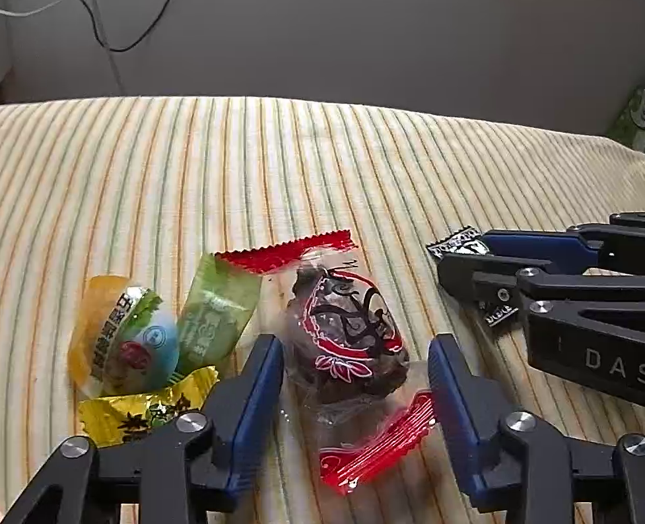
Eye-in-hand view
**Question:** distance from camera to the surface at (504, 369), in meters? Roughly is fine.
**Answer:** Approximately 0.15 meters.

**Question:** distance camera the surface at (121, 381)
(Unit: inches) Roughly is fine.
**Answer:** Approximately 4 inches.

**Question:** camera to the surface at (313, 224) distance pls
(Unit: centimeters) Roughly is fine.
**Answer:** Approximately 17 centimeters.

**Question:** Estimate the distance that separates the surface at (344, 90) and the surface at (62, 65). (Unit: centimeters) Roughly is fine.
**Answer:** Approximately 43 centimeters.

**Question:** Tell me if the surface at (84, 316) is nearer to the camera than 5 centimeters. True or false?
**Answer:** False.

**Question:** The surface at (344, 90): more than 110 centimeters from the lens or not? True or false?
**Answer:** False.

